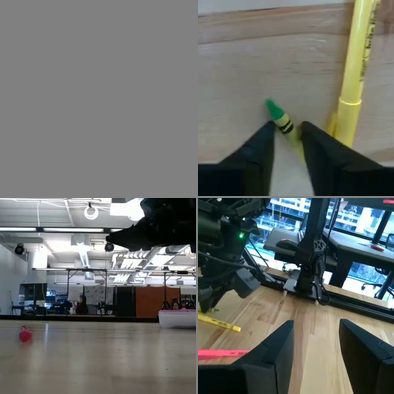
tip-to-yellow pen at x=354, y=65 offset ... right: 2.7 centimeters; up: 4.3 centimeters; back: 1.6 centimeters
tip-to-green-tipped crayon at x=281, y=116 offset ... left: 0.6 centimeters; up: 1.4 centimeters; back: 1.0 centimeters
